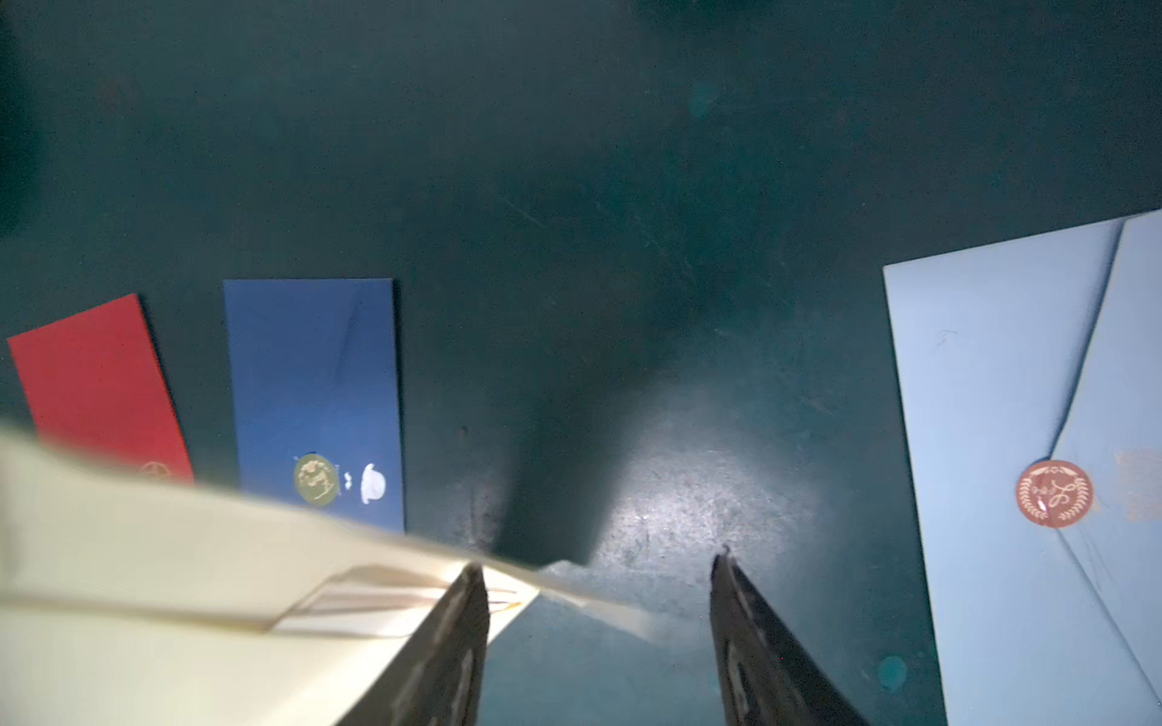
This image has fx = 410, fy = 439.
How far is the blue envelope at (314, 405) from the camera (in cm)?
23.4
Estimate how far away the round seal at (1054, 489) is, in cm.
18.4
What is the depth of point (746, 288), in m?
0.201
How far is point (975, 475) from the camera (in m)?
0.192
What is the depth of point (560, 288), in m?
0.216
